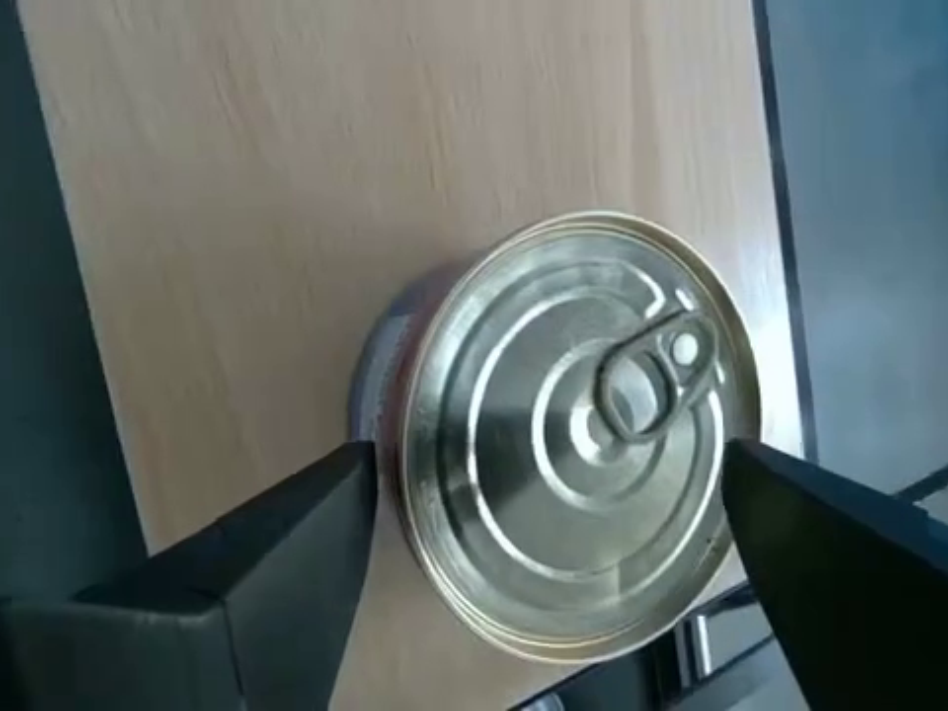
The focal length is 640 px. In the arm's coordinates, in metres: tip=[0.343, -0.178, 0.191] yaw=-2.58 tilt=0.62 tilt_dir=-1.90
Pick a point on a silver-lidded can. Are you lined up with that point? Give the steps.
Silver-lidded can: at (575, 429)
Going straight down, the gripper lands at: (538, 459)
Error right in the picture ≈ 0.007 m
Error up in the picture ≈ 0.005 m
Picture right, in the arm's axes = (cos(yaw), sin(yaw)) = (cos(-2.58), sin(-2.58)) = (-0.846, -0.533)
Picture up, in the arm's axes = (-sin(yaw), cos(yaw)) = (0.533, -0.846)
Move = error right · picture right + error up · picture up = 0.007 · (-0.846, -0.533) + 0.005 · (0.533, -0.846) = (-0.003, -0.008) m
New position = tip + move = (0.343, -0.178) + (-0.003, -0.008) = (0.340, -0.186) m
Length of the move = √((-0.003)² + (-0.008)²) = 0.009 m
Lined up (within 0.02 m)? 0.009 < 0.02, so yes
